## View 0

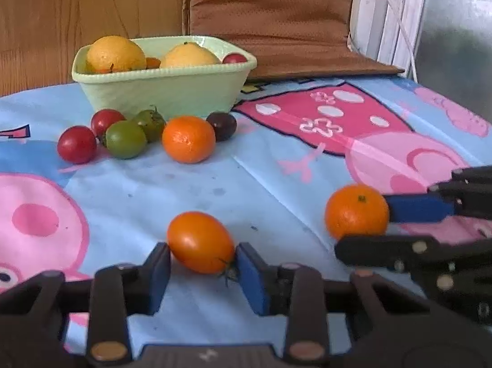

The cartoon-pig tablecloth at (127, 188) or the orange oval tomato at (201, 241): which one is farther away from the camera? The cartoon-pig tablecloth.
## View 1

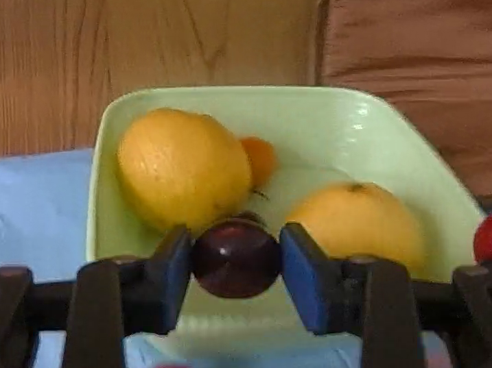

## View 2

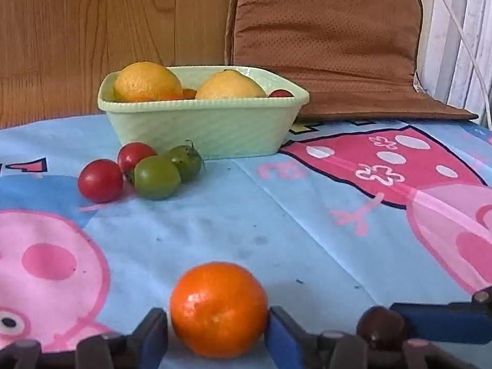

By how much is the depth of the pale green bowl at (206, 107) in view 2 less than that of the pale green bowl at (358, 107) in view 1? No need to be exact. 4 cm.
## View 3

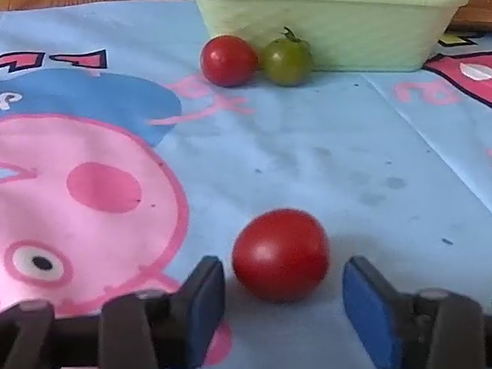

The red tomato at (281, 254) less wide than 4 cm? Yes.
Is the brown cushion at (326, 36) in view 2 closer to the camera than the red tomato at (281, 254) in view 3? No.
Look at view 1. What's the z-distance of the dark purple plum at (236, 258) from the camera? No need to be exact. Roughly 15 cm.
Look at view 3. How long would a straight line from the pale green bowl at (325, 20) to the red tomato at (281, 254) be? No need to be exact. Roughly 17 cm.
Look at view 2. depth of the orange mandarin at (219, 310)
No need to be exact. Roughly 14 cm.
